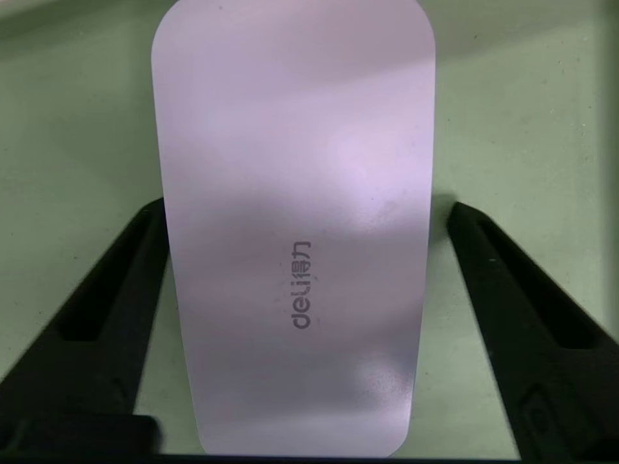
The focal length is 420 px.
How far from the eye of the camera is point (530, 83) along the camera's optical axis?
11.9cm

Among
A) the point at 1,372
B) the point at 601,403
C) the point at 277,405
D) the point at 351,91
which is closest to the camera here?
the point at 601,403

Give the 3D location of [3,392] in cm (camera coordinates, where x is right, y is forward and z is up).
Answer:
(-4.7, 6.0, -2.5)

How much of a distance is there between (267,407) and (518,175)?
0.320 feet

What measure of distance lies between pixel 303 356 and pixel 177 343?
52 millimetres

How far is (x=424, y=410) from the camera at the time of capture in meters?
0.15

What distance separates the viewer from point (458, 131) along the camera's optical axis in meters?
0.12

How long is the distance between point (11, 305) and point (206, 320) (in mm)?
76

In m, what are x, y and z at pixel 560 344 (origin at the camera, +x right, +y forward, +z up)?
(0.047, 0.081, -0.021)

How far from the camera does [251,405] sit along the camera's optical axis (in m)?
0.11

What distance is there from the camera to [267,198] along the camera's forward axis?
0.09 meters

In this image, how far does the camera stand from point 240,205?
0.299ft

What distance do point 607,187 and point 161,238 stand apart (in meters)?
0.13

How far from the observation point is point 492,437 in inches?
6.21

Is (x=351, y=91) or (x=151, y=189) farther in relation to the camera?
(x=151, y=189)

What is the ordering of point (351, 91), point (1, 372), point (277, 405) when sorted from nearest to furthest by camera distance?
point (351, 91)
point (277, 405)
point (1, 372)

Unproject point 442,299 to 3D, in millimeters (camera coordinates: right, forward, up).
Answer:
(42, 138, -22)

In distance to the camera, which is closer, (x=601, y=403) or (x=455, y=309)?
(x=601, y=403)

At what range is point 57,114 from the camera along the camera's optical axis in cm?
11.0

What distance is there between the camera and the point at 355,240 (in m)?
0.10

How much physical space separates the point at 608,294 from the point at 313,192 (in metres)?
0.11

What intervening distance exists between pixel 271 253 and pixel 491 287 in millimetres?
49
